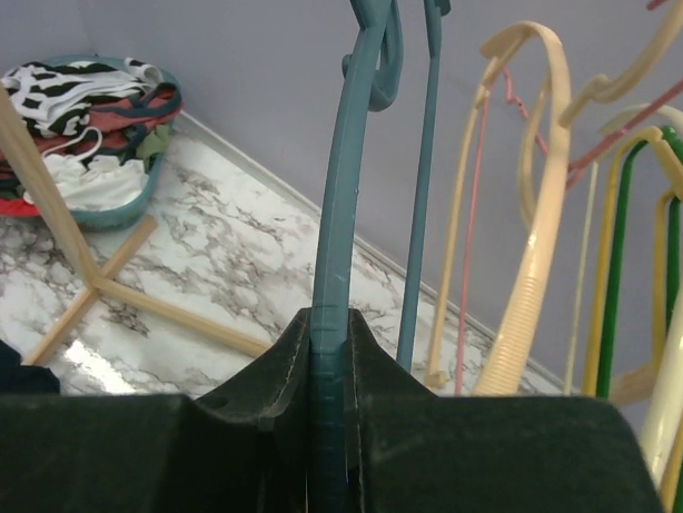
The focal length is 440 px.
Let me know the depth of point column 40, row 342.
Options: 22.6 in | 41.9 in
22.6 in
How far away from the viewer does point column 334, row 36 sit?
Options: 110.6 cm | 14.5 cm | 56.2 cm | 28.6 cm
56.2 cm
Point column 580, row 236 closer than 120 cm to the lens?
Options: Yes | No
Yes
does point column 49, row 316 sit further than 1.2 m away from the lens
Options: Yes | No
No
